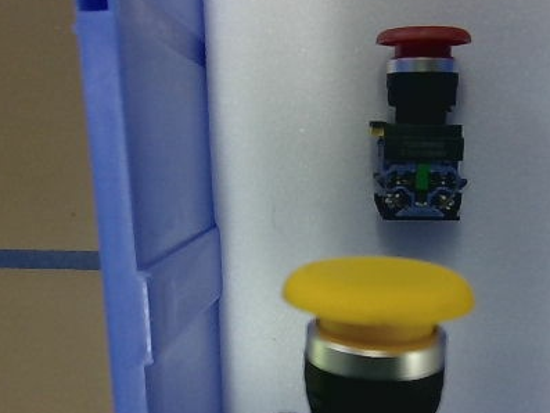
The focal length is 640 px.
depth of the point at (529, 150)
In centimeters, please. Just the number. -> 28.2
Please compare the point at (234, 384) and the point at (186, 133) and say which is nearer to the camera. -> point at (186, 133)
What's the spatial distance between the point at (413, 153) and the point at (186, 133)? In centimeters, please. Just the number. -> 9.1
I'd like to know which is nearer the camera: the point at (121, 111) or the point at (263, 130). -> point at (121, 111)
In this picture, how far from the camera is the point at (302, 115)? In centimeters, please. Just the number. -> 29.1
